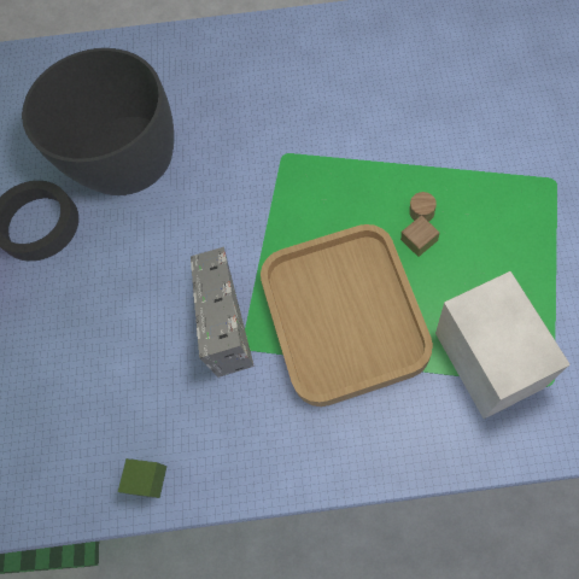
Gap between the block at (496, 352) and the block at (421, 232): 4 inches
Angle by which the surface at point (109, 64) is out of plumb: 3°
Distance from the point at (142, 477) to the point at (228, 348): 6 inches
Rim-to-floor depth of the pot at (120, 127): 4 inches
